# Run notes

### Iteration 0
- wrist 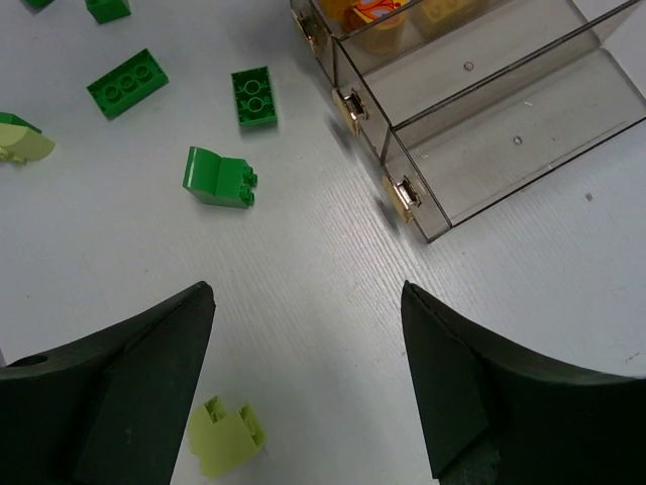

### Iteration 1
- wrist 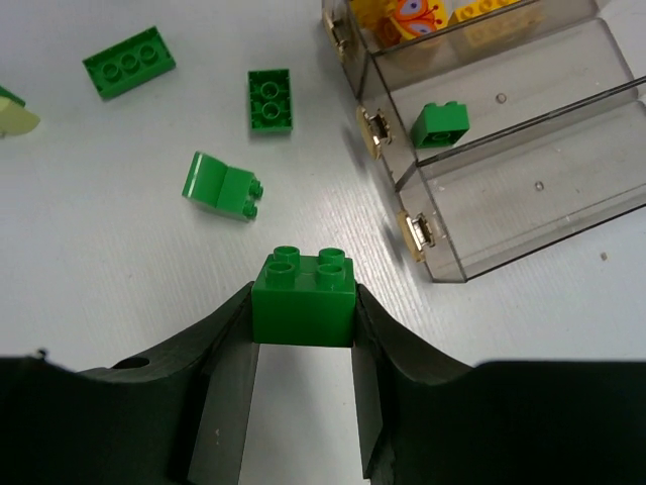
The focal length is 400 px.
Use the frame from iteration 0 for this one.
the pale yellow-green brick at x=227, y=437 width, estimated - 5 centimetres
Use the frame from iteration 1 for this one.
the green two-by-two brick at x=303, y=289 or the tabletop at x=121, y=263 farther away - The tabletop
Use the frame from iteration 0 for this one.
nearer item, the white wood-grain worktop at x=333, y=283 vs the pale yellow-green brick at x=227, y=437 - The pale yellow-green brick
